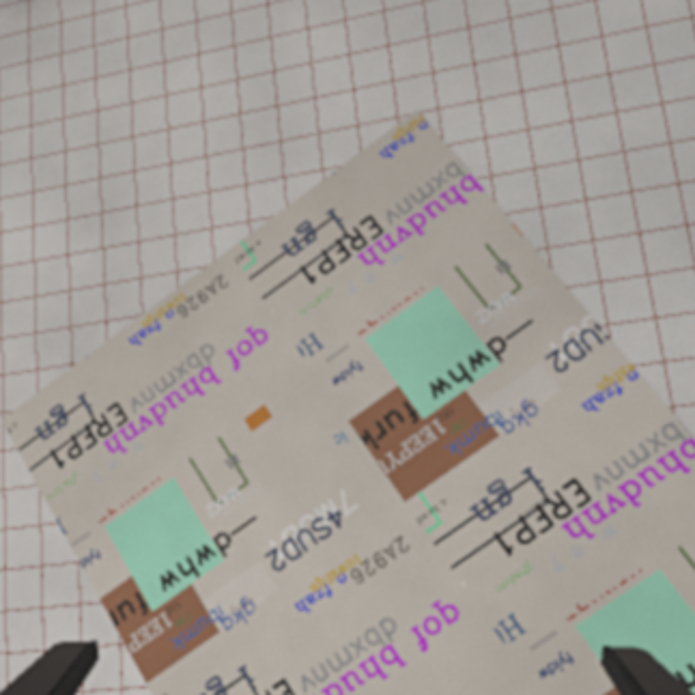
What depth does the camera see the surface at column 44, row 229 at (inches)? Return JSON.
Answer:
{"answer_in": 10.8}
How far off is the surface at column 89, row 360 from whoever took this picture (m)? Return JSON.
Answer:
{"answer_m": 0.253}
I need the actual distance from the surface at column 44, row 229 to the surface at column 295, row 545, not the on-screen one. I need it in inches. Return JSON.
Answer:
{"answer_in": 6.8}
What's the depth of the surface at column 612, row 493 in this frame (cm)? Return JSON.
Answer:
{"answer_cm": 20.7}
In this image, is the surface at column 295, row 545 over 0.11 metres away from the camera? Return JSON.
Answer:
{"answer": true}
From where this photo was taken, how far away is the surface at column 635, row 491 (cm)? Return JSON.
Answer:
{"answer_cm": 20.5}
